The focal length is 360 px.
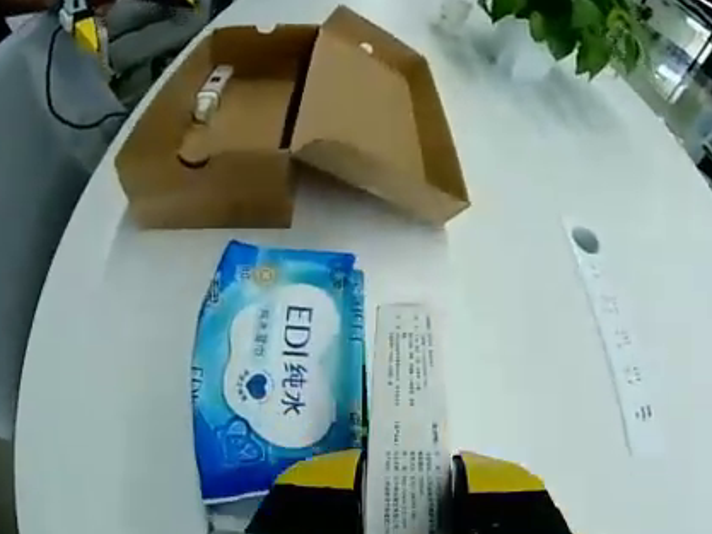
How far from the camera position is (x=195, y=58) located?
1.180 ft

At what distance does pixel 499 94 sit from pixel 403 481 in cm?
61.2

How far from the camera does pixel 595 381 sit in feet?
0.888

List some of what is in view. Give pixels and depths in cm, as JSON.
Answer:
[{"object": "long pale carton", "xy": [408, 435], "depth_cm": 11.2}]

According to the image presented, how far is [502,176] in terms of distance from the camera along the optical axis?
0.407 m

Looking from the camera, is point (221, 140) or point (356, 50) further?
point (356, 50)

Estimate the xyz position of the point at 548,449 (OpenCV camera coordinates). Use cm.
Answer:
(15.2, 14.9, 23.5)

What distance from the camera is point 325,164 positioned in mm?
255

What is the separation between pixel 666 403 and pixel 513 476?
35.0 cm

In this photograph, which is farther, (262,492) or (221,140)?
(221,140)

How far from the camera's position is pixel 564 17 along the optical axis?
42.5 cm

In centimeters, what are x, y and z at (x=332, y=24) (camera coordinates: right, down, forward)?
(-4.5, -32.7, 41.0)

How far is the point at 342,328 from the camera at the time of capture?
0.793 ft

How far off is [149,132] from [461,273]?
329 mm

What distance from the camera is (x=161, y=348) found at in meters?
0.254

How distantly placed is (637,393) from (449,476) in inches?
12.00

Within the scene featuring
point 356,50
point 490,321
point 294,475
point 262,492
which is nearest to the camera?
point 294,475

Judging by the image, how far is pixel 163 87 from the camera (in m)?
0.297
